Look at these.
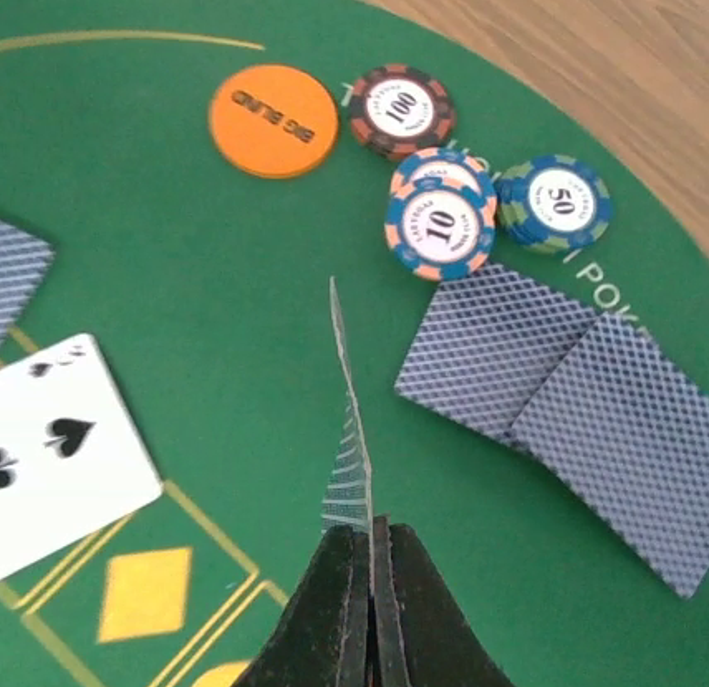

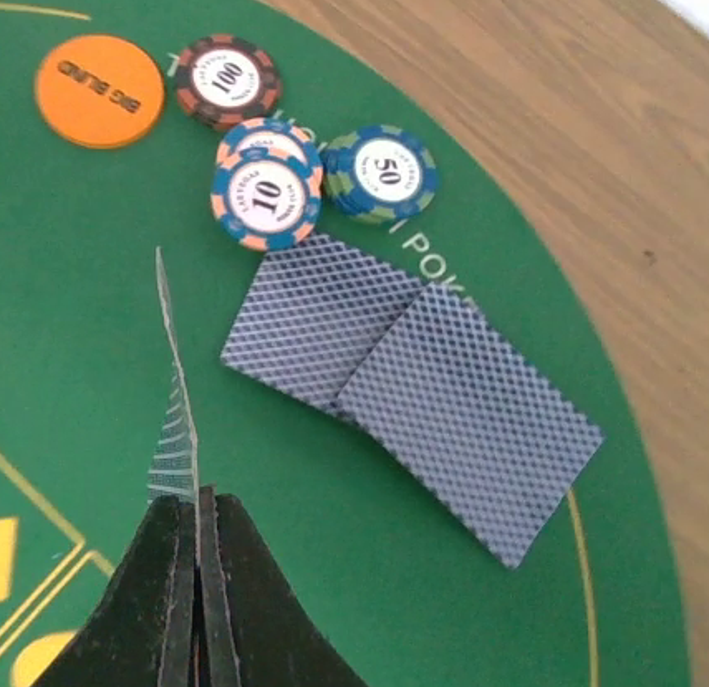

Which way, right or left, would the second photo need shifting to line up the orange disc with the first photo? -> right
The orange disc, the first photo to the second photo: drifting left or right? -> left
